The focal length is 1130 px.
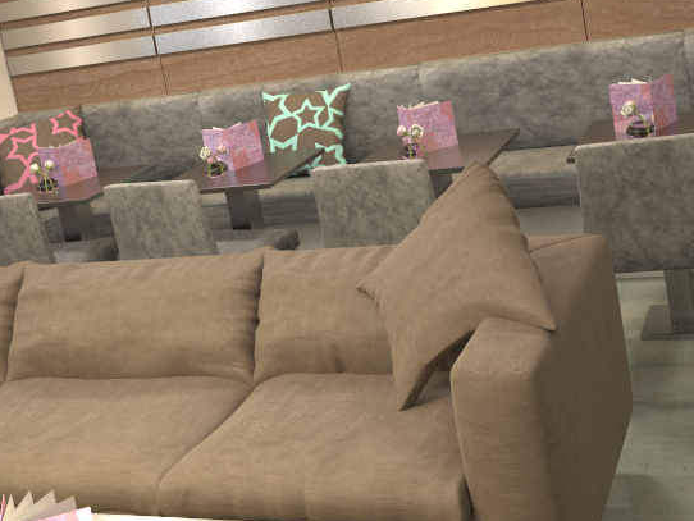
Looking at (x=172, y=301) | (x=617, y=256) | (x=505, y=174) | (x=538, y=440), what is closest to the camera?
(x=538, y=440)

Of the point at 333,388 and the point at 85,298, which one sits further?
the point at 85,298

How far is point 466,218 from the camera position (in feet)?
8.09

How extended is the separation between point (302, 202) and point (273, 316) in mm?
1719

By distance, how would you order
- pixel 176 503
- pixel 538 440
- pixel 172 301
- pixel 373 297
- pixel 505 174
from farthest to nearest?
pixel 505 174 > pixel 172 301 > pixel 373 297 > pixel 176 503 > pixel 538 440

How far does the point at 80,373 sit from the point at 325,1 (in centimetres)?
232

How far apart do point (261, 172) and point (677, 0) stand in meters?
1.74

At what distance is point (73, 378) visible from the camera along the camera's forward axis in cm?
314

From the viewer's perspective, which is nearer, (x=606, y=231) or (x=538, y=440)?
(x=538, y=440)

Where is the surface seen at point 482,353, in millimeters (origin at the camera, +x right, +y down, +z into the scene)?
(259, 176, 2220)

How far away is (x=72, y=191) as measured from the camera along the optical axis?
4.38 m

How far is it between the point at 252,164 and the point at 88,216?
78cm

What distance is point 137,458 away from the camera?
2.61 m

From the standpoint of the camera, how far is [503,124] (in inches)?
179

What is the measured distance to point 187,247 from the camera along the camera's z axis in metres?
3.73

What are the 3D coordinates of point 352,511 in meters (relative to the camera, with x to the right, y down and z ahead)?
(0.01, 0.50, 2.35)

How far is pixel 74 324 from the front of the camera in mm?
3081

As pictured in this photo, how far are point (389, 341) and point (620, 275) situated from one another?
1.93m

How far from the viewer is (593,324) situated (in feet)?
8.37

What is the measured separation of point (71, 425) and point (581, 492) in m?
1.25

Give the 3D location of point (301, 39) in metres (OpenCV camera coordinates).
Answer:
(-0.20, -0.98, 4.94)

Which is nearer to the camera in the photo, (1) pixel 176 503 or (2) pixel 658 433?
(1) pixel 176 503

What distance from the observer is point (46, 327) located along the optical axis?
3.12 metres
